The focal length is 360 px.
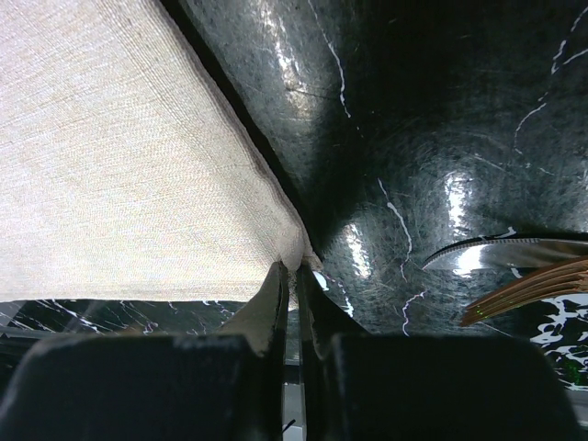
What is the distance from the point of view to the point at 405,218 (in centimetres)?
11.8

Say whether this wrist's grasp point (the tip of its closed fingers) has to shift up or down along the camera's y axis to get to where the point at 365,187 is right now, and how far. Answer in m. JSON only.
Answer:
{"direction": "up", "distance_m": 0.031}

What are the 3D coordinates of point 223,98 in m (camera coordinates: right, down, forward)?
(-0.020, -0.035, 0.099)

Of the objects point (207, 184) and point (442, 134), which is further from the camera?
point (207, 184)

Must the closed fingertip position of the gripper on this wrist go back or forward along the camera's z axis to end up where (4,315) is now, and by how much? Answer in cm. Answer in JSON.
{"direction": "forward", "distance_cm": 19.1}

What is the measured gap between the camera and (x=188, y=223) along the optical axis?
0.146 m

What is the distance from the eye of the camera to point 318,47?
84 mm

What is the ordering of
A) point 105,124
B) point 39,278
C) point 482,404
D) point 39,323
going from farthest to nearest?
point 39,323, point 39,278, point 105,124, point 482,404

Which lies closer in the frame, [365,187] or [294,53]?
[294,53]

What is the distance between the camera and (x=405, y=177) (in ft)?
0.347

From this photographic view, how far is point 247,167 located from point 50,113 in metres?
0.070

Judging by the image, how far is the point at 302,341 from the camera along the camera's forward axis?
73 mm

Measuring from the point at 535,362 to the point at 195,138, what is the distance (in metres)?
0.101

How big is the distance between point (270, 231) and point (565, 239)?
0.095m

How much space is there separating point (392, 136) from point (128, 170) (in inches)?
3.68

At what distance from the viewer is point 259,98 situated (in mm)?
98

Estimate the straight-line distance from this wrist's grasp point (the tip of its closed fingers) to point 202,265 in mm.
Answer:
46

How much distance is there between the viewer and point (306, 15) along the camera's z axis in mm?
79

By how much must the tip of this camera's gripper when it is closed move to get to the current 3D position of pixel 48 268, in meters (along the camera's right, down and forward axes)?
(-0.153, 0.008, 0.071)

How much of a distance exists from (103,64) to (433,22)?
86mm

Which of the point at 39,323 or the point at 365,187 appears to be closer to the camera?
the point at 365,187

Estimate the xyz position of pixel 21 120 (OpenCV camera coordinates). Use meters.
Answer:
(-0.097, -0.037, 0.126)

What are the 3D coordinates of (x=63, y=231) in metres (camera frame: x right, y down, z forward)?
(-0.118, 0.003, 0.180)

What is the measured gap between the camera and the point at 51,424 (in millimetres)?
29

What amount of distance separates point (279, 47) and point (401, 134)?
0.038 m

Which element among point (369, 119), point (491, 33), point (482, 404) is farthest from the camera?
point (369, 119)

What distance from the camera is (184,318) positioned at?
23.1 centimetres
